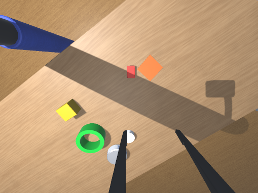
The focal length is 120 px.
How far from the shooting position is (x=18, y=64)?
47.46 inches

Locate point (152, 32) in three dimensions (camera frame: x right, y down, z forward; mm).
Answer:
(78, -214, 394)

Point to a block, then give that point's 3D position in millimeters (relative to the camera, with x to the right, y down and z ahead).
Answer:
[130,72], at (6, -85, 411)

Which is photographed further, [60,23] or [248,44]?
[60,23]

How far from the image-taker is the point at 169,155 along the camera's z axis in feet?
1.85

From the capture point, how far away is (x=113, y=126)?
49.5cm

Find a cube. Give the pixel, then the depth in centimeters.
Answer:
(68, 110), 40.6 centimeters

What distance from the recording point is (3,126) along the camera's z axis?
461 millimetres

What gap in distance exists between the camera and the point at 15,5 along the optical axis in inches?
41.47

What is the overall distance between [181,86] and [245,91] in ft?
0.91

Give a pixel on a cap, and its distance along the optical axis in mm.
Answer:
[130, 136], 489 mm

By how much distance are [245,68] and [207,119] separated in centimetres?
24.4

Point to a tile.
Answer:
[150,68]

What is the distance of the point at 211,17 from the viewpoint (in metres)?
0.39

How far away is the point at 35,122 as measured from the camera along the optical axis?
46.5 cm

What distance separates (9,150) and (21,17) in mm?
1217

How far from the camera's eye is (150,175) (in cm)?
180.8

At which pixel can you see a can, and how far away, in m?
(113,153), 0.495 m

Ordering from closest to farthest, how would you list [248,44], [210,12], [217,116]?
[210,12] → [248,44] → [217,116]

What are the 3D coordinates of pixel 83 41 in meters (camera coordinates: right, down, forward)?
(-0.150, -0.180, 0.388)

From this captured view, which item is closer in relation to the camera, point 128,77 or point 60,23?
point 128,77

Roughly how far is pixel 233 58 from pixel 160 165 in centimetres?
177.5
